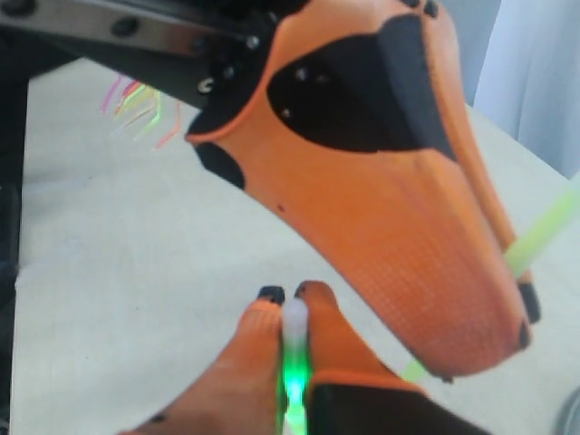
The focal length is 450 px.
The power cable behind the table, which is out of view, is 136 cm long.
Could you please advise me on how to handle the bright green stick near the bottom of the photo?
Please handle it gently so that it doesn't bend or crack.
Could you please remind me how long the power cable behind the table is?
The power cable is 136 cm long.
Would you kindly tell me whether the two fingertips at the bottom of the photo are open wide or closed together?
Closed together
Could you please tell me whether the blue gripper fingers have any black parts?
They do have black parts, but the fingers are actually orange rather than blue.
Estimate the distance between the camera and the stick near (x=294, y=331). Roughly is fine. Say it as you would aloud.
nine centimetres
